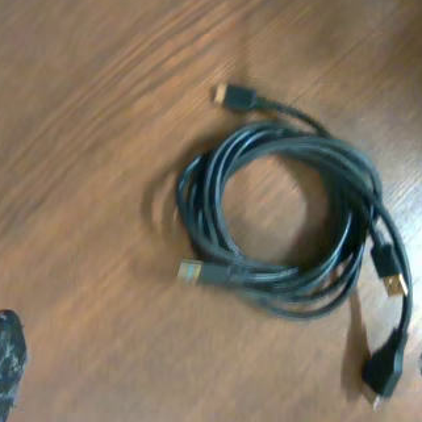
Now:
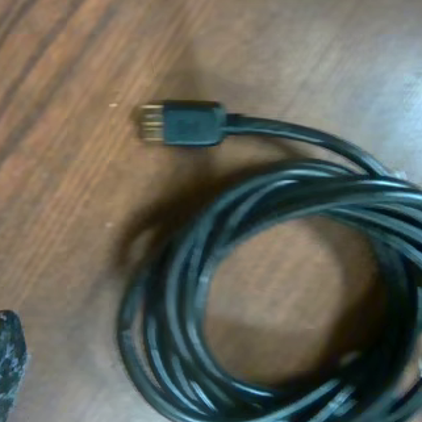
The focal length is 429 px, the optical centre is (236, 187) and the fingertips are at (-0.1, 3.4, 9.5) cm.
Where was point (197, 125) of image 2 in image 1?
[241, 100]
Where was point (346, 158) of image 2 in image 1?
[313, 127]
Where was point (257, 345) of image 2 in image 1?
[248, 235]
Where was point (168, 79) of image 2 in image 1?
[232, 77]
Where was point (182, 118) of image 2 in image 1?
[235, 93]
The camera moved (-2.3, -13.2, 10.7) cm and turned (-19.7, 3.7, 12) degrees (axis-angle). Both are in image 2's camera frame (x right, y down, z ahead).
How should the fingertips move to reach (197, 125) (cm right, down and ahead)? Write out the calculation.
In image 1: (241, 100)
Lens distortion: small
Without the rotation = (241, 100) rotated by (19.7, -3.7, -12) degrees = (174, -68)
Shift in y = -68 − 125 = -193 px
Pixels from centre = -68 − 187 = -255 px
Depth = (focal length × move down − pixels from centre × move ahead) / shift = (429 × (-13.2) − (-255) × 10.7) / (-193) = (-5662.8 − (-2728.5)) / (-193) = -2934.3 / (-193) = 15.2 cm
Right of the camera = (x − centre x) × depth / focal length = (197 − 236) × 15.2 / 429 = -1.4 cm
Down from the camera = (y − centre y) × depth / focal length = (125 − 187) × 15.2 / 429 = -2.2 cm
From the fingertips = (right, down, depth) − fingertips = (-1.4, -2.2, 15.2) − (-0.1, 3.4, 9.5) = (-1.3, -5.6, 5.7) cm
Between the fingers? no
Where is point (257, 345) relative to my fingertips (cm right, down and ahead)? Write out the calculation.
In image 1: (248, 235)
Lens distortion: small
Without the rotation = (248, 235) rotated by (19.7, -3.7, -12) degrees = (214, 86)
Shift in y = 86 − 345 = -259 px
Pixels from centre = 86 − 187 = -101 px
Depth = (focal length × move down − pixels from centre × move ahead) / shift = (429 × (-13.2) − (-101) × 10.7) / (-259) = (-5662.8 − (-1080.7)) / (-259) = -4582.1 / (-259) = 17.7 cm
Right of the camera = (x − centre x) × depth / focal length = (257 − 236) × 17.7 / 429 = 0.9 cm
Down from the camera = (y − centre y) × depth / focal length = (345 − 187) × 17.7 / 429 = 6.5 cm
From the fingertips = (right, down, depth) − fingertips = (0.9, 6.5, 17.7) − (-0.1, 3.4, 9.5) = (1.0, 3.1, 8.2) cm
Between the fingers? no
